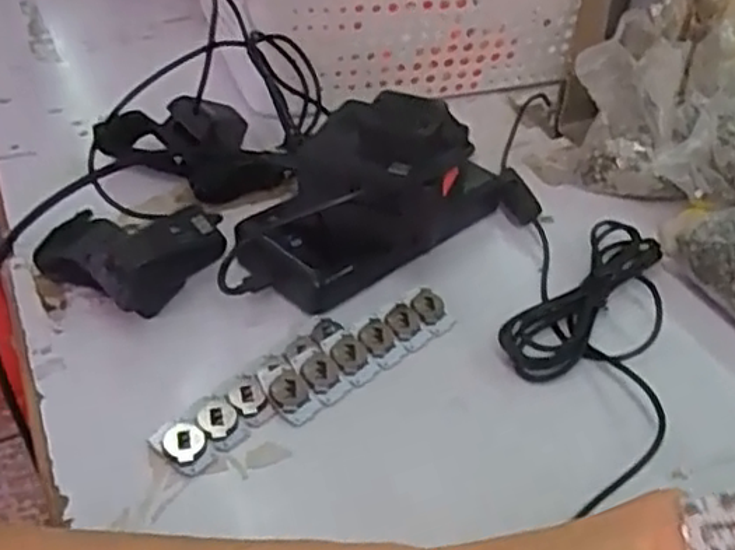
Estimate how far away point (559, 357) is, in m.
0.43
